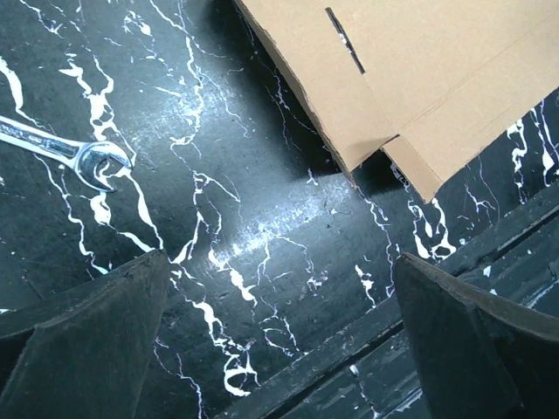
1. What's the length of the vector from the steel wrench located at (x=37, y=140) to the surface at (x=396, y=370), in millimetres? Return JSON.
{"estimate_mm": 350}
2. How far is the steel wrench located at (x=37, y=140) from me, looking through this camera, in millimetres? Return JSON.
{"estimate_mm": 251}
3. Range to the surface at (x=396, y=370), in millimetres? Return JSON.
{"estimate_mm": 351}
